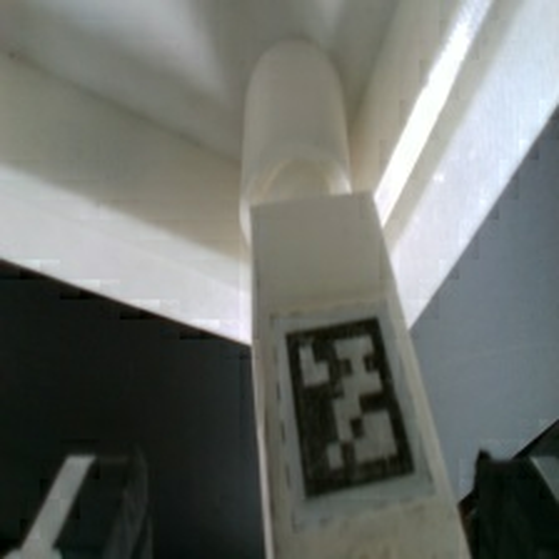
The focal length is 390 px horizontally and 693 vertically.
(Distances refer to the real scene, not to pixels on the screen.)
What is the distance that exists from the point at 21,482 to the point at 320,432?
300 millimetres

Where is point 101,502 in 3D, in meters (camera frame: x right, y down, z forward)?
(-0.032, 0.023, 0.070)

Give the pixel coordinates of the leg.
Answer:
(338, 375)

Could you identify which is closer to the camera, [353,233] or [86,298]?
[353,233]

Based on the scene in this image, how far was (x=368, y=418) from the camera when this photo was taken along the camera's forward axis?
7.2cm

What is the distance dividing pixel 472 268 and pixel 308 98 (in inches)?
3.95

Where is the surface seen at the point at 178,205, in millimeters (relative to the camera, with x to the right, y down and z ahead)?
(-33, -12, 122)

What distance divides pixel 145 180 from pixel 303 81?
0.051m

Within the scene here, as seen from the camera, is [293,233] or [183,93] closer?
[293,233]

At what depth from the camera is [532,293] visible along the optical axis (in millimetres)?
177

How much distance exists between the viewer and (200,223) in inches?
4.85

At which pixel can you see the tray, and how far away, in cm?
[101, 188], 11.5 cm

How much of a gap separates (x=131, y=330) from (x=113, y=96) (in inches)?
3.36

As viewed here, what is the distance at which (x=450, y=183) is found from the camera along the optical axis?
10.7 centimetres

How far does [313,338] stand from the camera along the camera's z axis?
3.11 inches

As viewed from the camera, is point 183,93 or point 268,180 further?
point 183,93

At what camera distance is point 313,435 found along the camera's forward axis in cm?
7.1

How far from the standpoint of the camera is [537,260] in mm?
167

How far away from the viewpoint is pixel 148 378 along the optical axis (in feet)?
0.704
